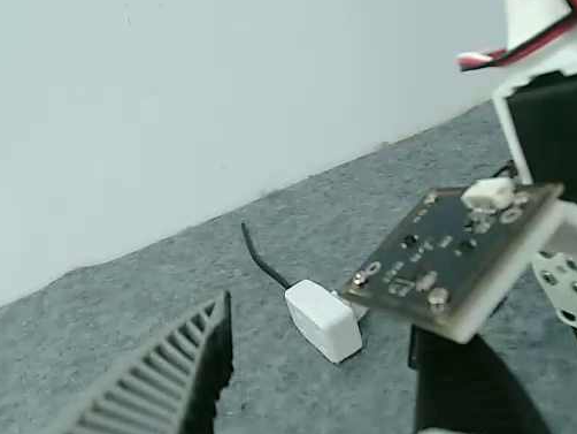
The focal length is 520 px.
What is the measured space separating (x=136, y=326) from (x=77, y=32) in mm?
287

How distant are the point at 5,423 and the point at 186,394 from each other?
14.80 inches

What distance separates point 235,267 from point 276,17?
27.1cm

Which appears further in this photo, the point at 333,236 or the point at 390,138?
the point at 390,138

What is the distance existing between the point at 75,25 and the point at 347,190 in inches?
13.05

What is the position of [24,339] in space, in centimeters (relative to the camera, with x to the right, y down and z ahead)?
(-25.3, 11.7, 49.9)

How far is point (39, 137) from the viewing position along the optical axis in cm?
52.6

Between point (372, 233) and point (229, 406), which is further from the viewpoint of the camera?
point (372, 233)

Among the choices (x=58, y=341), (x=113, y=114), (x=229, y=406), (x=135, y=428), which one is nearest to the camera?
(x=135, y=428)

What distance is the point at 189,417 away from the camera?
0.297 feet

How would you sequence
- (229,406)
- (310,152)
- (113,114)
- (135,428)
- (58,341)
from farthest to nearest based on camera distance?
1. (310,152)
2. (113,114)
3. (58,341)
4. (229,406)
5. (135,428)

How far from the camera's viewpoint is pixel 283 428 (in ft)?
1.012

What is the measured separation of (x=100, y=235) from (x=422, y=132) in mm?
436

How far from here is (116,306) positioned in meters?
0.501

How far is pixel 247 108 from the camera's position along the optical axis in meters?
0.585

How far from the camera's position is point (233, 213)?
2.072 feet

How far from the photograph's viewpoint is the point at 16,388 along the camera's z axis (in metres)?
0.427

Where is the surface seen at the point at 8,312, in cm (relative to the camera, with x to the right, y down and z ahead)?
(-30.4, 10.4, 56.5)

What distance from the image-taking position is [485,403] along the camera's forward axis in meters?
0.087

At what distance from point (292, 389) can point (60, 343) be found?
248 millimetres

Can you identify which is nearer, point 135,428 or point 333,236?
point 135,428

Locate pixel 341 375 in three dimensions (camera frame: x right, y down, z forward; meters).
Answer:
(0.034, 0.102, 0.334)

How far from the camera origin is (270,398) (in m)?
0.334
